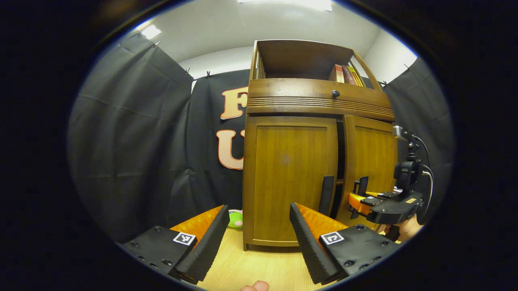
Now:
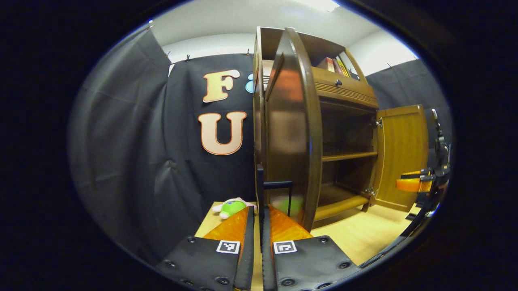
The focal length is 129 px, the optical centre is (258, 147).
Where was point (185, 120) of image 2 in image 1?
[206, 135]
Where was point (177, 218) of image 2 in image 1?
hidden
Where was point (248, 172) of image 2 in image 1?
hidden
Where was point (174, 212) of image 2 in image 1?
[187, 213]
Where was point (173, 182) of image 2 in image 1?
[190, 188]
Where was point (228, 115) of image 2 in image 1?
[242, 132]
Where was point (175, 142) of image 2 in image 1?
[196, 154]
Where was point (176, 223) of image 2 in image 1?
hidden
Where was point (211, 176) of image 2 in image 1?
[224, 186]
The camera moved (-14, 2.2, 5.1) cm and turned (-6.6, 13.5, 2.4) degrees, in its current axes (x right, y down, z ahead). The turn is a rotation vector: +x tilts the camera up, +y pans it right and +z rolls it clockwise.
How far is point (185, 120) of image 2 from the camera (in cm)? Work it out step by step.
In image 1: (206, 135)
Lens distortion: too large to triangulate
Depth ≈ 81.1 cm
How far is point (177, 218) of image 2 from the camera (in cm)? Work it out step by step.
In image 1: hidden, so can't triangulate
Depth ≈ 70.5 cm
